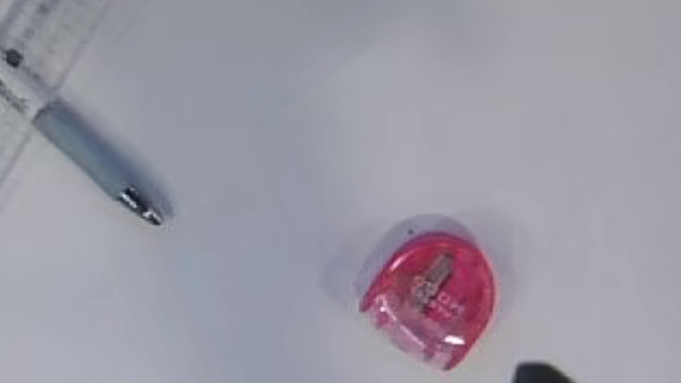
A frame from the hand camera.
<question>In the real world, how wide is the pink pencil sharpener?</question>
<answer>The pink pencil sharpener is approximately 4.2 cm in width.</answer>
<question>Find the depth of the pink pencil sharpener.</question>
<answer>Along the camera's viewing axis, the pink pencil sharpener is 33.7 cm out.</answer>
